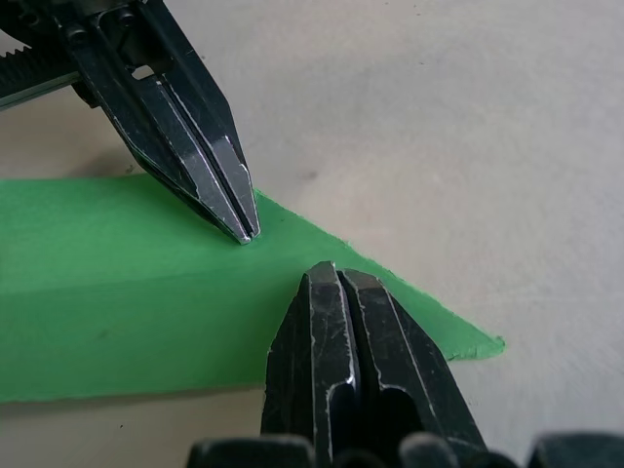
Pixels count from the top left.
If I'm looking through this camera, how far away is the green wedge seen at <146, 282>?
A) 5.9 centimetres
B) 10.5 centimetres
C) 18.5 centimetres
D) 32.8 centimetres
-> B
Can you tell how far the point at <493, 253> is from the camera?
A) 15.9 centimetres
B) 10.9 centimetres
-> B
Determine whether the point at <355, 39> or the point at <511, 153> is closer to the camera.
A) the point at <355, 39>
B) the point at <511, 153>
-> B
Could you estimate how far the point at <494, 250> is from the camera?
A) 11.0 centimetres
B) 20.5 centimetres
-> A
